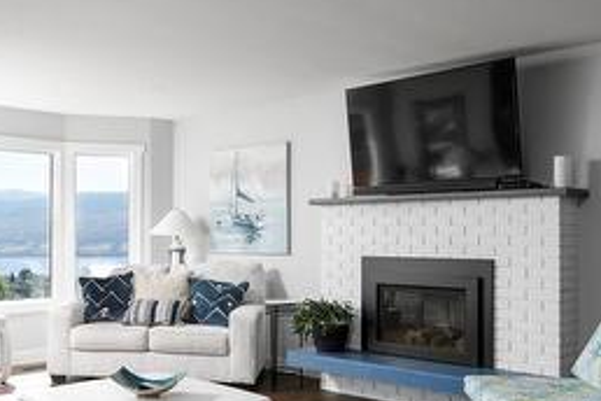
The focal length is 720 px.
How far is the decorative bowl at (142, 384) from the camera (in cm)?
330.5
